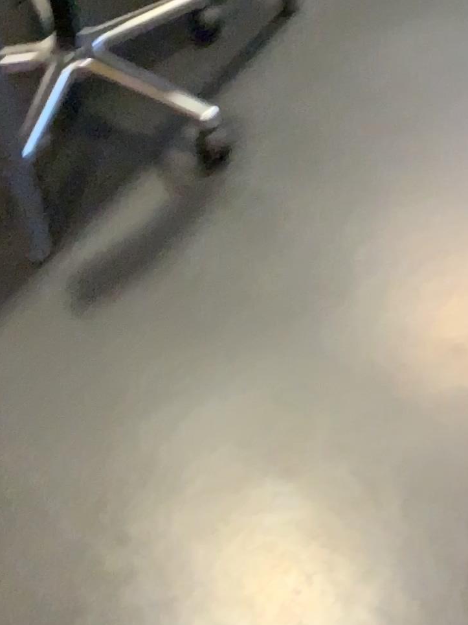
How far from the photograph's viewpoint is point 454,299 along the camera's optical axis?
1.57 meters

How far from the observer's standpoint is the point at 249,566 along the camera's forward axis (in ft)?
4.33

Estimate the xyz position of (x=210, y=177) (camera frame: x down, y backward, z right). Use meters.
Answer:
(-0.23, -1.75, -0.04)

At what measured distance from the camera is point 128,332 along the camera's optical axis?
1.56 meters

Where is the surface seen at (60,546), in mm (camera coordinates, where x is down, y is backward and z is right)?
(303, -1344, -225)

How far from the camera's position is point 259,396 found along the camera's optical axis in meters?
1.47

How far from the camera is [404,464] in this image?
140cm

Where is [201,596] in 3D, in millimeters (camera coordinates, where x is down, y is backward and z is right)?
(351, -1298, -41)

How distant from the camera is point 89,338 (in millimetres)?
1552

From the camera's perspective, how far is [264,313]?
1.56m

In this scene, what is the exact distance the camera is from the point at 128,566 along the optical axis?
1.33 metres

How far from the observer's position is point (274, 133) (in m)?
1.81
